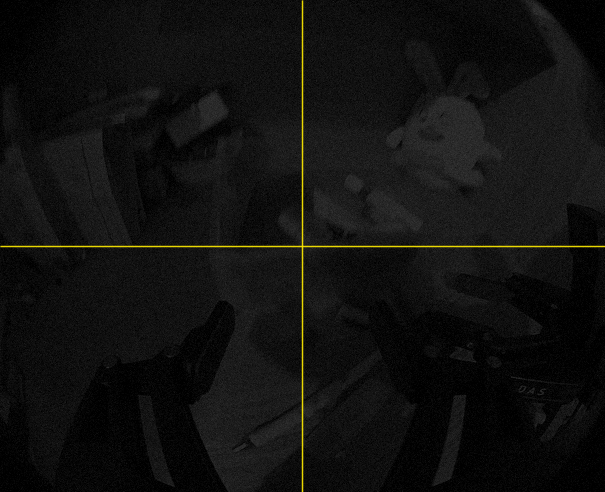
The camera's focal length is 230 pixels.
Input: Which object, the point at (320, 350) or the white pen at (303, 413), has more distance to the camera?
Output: the point at (320, 350)
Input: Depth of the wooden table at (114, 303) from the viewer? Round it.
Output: approximately 16 centimeters
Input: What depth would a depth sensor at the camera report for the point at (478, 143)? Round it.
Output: approximately 27 centimeters
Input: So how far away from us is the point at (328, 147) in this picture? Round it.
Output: approximately 25 centimeters
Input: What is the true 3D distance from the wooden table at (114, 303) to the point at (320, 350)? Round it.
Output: approximately 19 centimeters
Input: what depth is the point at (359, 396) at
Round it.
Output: approximately 13 centimeters
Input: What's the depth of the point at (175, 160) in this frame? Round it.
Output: approximately 23 centimeters
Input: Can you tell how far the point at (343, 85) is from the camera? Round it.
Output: approximately 31 centimeters
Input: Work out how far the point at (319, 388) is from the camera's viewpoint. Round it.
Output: approximately 14 centimeters
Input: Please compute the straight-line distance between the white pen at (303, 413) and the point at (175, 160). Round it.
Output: approximately 27 centimeters
